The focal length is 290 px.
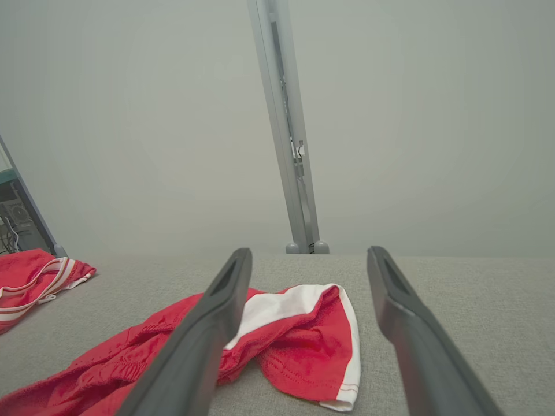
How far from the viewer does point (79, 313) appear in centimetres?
37.3

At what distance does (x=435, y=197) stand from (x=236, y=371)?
527 mm

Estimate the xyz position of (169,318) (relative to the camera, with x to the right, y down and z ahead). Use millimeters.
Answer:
(-102, 105, 273)

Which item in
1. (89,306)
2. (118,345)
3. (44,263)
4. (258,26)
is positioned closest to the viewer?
(118,345)

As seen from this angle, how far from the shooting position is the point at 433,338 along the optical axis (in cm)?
6.2

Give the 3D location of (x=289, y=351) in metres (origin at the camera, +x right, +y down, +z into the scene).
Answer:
(0.010, 0.120, 0.230)

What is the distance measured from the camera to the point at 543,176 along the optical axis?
481mm

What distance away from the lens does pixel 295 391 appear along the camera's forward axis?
0.199 meters

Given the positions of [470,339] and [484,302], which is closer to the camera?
[470,339]

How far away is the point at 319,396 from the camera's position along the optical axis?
0.188 m

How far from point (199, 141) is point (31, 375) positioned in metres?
0.550

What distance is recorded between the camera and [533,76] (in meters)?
0.441

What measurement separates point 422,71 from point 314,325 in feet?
1.615

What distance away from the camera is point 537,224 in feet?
1.675

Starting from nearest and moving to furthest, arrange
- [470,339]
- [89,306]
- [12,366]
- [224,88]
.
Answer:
[470,339]
[12,366]
[89,306]
[224,88]

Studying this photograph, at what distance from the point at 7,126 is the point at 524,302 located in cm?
132.4

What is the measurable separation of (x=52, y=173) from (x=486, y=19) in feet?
3.864

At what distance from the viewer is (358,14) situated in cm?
51.6

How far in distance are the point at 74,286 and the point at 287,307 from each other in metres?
0.385

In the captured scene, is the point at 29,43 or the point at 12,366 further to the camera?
the point at 29,43

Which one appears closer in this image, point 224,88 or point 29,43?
point 224,88

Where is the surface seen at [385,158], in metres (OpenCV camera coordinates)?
(0.225, -0.103, 0.582)

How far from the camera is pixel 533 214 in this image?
1.666 feet
